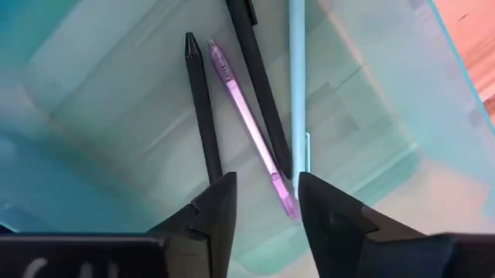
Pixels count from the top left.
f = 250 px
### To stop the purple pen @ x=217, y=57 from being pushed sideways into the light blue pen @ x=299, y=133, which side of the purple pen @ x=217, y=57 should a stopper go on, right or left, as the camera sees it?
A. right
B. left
A

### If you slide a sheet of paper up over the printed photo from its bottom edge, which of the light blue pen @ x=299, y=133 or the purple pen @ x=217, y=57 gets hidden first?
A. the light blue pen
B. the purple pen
A

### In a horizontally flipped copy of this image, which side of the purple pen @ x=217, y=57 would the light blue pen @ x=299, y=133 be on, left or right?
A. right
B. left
B

